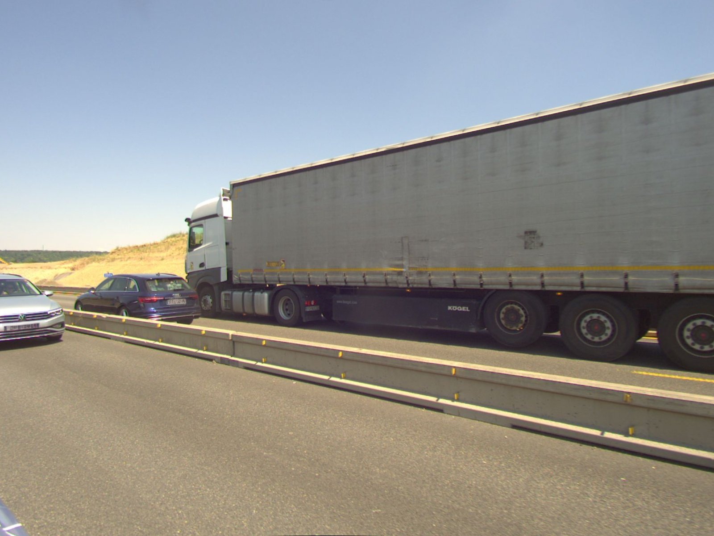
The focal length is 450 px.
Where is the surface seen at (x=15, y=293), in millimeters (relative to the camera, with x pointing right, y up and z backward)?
(-8573, -610, -10652)

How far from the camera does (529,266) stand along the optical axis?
7.72 m

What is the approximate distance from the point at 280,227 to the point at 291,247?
657 millimetres

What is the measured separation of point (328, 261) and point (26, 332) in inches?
291

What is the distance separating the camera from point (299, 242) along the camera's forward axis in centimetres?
1102

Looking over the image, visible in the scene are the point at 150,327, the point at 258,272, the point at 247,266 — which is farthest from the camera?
the point at 247,266

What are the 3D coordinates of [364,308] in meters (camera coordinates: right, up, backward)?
(0.18, -0.99, -11.17)

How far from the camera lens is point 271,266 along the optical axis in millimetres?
11661

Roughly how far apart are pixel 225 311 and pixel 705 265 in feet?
34.4

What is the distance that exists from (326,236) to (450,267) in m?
3.24

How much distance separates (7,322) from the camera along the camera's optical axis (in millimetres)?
9429

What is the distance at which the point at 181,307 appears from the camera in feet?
32.4

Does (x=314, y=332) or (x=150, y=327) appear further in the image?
(x=314, y=332)

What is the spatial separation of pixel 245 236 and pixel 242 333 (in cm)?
363

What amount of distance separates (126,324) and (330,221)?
491 centimetres

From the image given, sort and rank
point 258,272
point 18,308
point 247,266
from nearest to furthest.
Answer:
point 18,308, point 258,272, point 247,266

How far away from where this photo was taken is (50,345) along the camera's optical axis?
876cm

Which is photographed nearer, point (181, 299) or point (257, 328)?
point (181, 299)

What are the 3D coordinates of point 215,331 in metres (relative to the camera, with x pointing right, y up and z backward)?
(-3.53, -1.53, -10.88)

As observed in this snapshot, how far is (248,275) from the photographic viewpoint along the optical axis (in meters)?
13.2

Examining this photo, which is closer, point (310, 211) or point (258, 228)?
point (310, 211)

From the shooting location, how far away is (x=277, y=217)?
37.7ft

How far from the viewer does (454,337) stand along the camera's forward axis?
30.1ft
